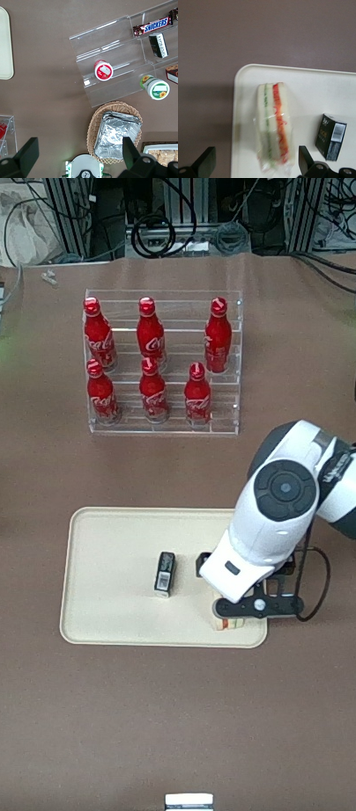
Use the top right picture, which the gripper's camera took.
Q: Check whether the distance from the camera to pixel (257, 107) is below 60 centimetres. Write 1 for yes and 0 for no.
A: 1
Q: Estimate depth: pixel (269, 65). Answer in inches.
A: 11.1 inches
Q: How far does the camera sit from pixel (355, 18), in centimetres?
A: 28.6 centimetres
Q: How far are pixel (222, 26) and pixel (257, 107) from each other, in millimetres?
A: 166 millimetres
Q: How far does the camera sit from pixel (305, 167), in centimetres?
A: 11.5 centimetres
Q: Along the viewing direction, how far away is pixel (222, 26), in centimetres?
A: 27.8 centimetres
